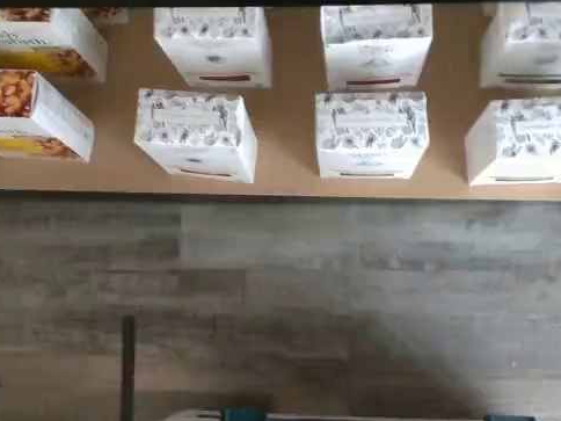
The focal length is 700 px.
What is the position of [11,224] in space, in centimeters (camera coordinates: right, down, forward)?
(-41.6, 2.1, 106.9)

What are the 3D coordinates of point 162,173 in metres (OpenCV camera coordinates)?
(-0.167, -0.053, 0.983)

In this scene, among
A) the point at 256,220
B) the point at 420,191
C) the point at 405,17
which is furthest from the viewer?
the point at 256,220

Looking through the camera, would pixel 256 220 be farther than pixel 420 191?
Yes

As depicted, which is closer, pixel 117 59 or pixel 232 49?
pixel 232 49

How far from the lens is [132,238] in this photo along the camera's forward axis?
1050 mm

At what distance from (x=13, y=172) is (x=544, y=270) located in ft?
2.51

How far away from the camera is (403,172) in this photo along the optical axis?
902 millimetres

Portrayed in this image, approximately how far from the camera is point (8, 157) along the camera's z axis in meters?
1.00

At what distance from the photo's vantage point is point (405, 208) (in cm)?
102.3

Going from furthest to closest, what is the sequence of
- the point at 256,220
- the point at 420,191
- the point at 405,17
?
the point at 256,220 → the point at 420,191 → the point at 405,17

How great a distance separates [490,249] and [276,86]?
382 millimetres

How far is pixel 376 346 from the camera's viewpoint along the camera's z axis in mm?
995

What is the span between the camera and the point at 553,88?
955 mm

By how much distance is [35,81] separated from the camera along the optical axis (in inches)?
31.70

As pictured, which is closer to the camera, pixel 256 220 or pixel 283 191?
pixel 283 191

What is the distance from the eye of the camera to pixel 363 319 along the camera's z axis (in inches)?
39.49

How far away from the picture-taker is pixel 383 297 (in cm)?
100.5

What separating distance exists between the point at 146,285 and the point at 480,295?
1.577 ft

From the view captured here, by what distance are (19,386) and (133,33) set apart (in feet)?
1.79

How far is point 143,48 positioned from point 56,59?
0.14m

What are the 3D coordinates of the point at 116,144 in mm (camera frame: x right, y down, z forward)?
(-236, -95, 997)

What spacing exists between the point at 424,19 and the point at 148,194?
485mm
